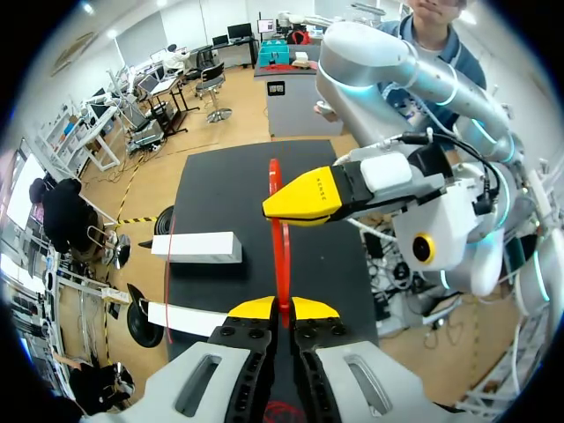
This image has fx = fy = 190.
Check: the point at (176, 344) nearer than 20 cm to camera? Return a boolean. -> false
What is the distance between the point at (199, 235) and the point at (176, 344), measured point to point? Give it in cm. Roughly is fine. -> 39 cm
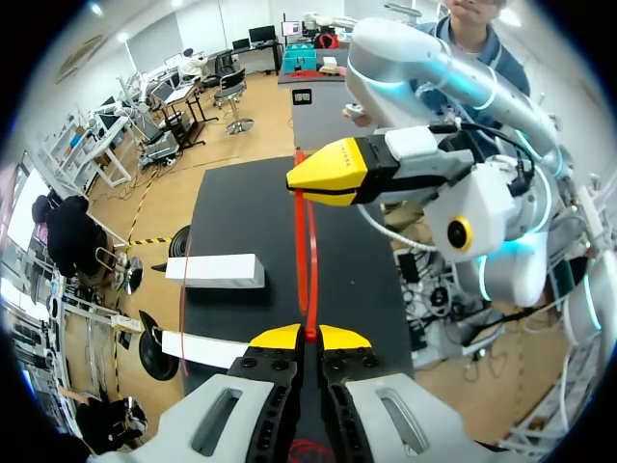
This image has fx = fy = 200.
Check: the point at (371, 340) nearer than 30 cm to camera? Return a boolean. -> false
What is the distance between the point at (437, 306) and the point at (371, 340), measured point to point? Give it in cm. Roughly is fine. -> 90 cm
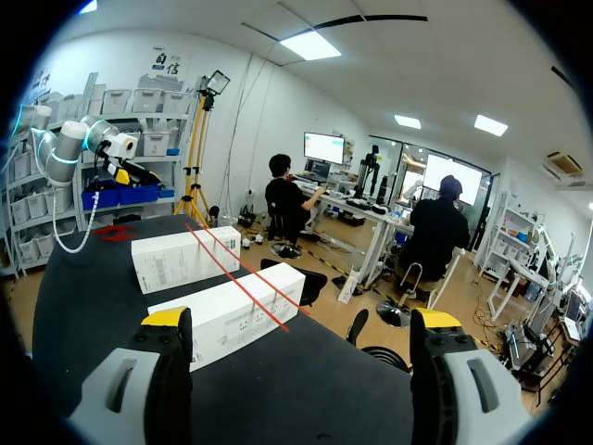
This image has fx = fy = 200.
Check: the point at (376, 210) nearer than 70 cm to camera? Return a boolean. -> false
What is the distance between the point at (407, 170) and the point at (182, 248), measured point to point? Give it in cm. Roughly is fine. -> 601 cm
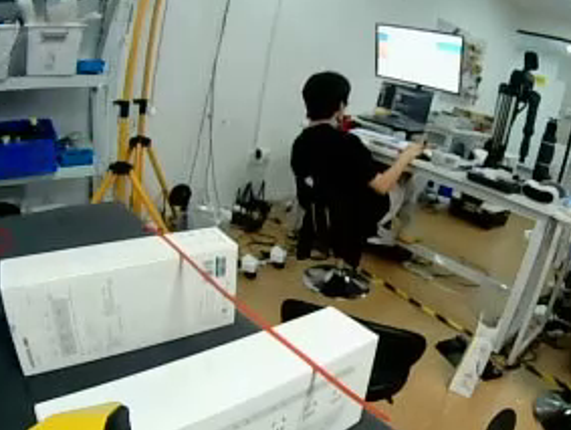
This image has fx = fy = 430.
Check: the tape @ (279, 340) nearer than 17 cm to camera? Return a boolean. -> false
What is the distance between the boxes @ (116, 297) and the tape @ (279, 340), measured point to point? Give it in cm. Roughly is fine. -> 20 cm
